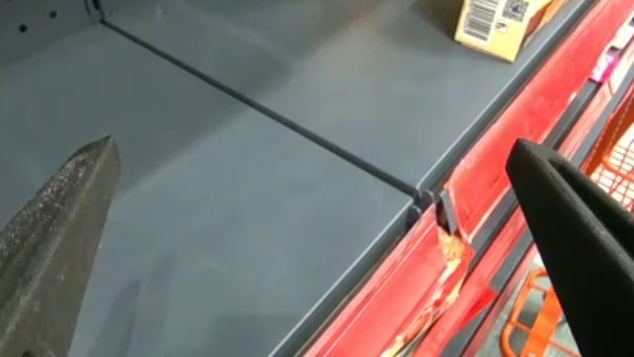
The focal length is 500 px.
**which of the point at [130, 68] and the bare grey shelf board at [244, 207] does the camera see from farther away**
The point at [130, 68]

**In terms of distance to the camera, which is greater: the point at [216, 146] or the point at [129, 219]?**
The point at [216, 146]

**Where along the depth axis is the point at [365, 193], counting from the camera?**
27.9 centimeters

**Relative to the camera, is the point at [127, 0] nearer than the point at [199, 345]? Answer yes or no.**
No

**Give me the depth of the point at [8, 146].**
27.6 centimeters

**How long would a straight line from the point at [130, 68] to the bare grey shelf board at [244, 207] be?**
15.4 centimeters

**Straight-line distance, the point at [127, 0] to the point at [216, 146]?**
18.6 centimeters

